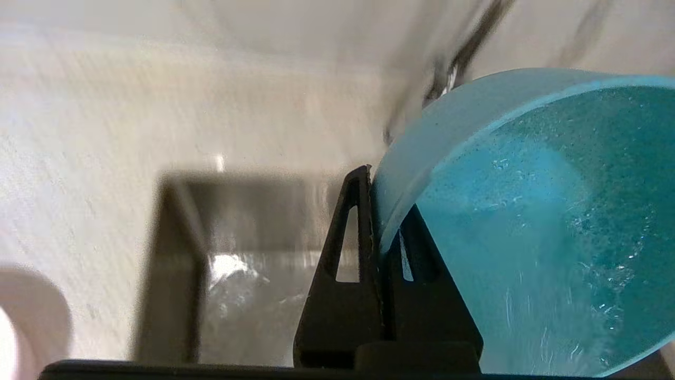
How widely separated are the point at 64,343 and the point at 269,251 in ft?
0.86

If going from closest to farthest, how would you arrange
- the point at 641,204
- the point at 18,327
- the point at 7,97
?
the point at 641,204
the point at 18,327
the point at 7,97

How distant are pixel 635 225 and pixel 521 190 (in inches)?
1.77

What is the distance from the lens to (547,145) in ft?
0.48

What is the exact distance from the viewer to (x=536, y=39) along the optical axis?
0.38 metres

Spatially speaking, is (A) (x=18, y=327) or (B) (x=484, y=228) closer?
(B) (x=484, y=228)

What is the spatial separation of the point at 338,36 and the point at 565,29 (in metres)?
0.25

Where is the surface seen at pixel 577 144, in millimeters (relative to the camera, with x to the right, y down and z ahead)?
(100, -20, 142)

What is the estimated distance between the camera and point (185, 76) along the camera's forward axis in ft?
1.30

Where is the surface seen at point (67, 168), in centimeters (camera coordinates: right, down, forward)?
(-25.6, -2.4, 32.1)

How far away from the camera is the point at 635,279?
14.1 cm

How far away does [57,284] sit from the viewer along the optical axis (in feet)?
0.88

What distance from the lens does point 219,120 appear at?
0.39m

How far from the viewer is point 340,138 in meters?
0.42

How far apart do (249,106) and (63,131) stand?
0.19 meters

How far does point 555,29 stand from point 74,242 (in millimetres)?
521

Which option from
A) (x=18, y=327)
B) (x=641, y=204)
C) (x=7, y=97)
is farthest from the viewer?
(x=7, y=97)

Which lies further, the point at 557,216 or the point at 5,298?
the point at 5,298

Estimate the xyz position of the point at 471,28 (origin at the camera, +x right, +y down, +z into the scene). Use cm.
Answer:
(12.2, -15.1, 31.3)

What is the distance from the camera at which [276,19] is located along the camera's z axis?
371 mm

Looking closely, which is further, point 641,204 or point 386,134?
point 386,134

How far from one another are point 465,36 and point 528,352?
278 mm

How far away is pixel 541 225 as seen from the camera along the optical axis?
0.538ft
